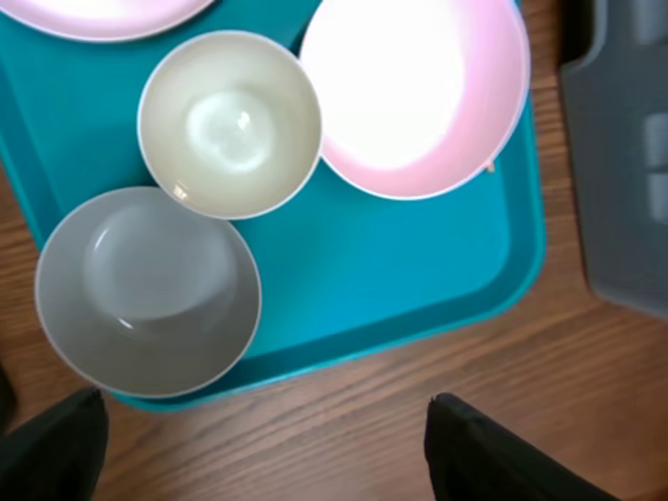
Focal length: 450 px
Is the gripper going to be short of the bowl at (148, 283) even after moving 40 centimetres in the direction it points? No
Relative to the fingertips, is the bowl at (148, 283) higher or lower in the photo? In the photo, the bowl at (148, 283) appears higher than the fingertips.
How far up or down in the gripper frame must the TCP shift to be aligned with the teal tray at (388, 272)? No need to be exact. It's 0.07 metres down in the gripper's frame.
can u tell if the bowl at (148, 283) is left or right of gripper Confirmed: left.
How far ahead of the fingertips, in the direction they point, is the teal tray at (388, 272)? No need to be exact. 0.19 metres or so.
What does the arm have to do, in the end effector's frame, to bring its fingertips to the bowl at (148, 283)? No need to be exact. Move the gripper 0.08 metres left, 0.07 metres down and 0.18 metres forward.
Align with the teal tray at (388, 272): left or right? I'm going with right.
